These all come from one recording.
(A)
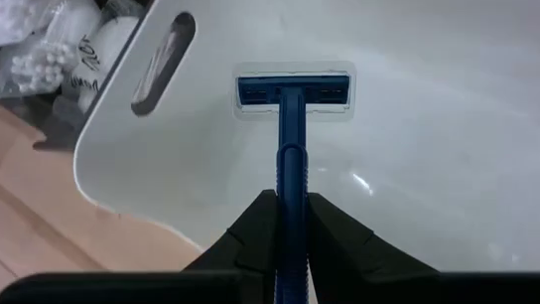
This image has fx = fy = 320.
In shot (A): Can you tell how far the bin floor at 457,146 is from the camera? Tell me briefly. Roughly 17 centimeters from the viewpoint.
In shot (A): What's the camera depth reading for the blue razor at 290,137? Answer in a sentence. The depth is 10 centimeters.
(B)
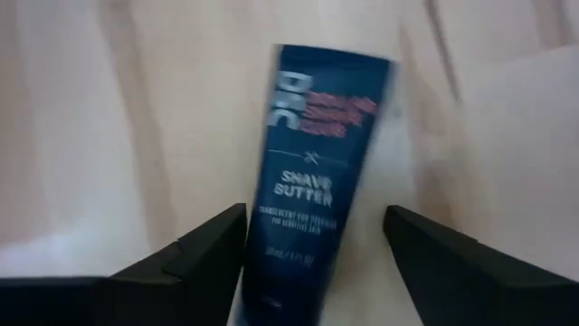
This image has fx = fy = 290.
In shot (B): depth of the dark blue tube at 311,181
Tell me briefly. Roughly 9 centimeters.
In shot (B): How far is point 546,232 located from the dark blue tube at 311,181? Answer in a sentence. They're about 9 centimeters apart.
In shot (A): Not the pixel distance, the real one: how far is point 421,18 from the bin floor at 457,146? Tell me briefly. About 8 centimeters apart.
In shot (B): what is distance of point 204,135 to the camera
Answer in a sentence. It's roughly 12 centimeters from the lens.
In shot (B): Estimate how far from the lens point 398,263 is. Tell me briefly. Looks like 10 centimeters.
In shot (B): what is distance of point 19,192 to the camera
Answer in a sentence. The camera is 13 centimeters from point 19,192.
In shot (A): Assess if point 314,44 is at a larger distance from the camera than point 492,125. yep
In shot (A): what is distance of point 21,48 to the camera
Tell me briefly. Looks like 19 centimeters.
